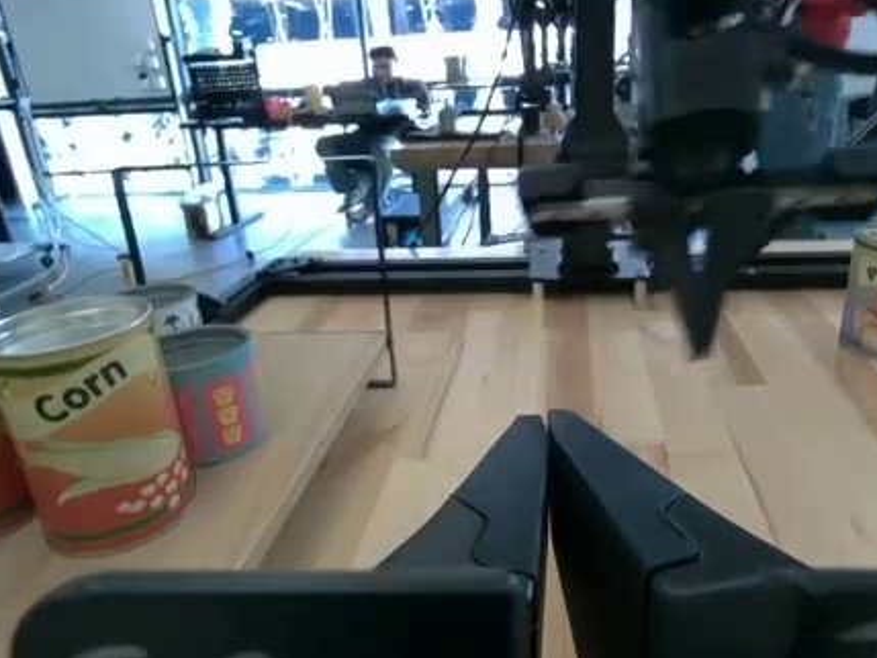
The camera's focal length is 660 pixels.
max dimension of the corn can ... 11.4 centimeters
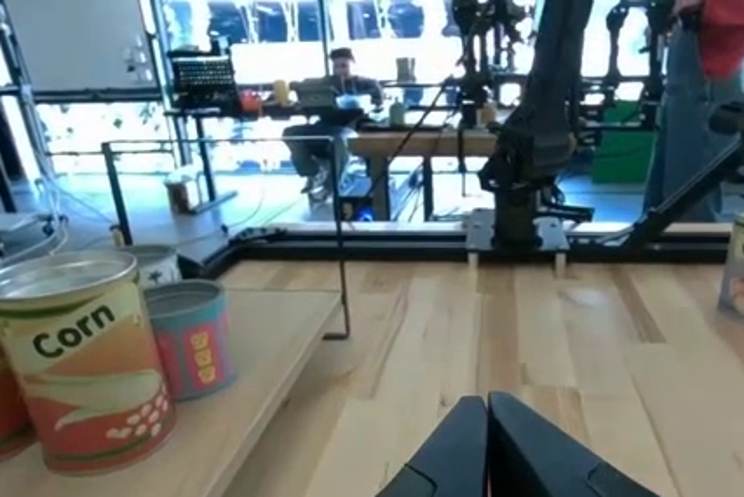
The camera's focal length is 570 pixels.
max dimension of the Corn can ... 11.3 centimeters
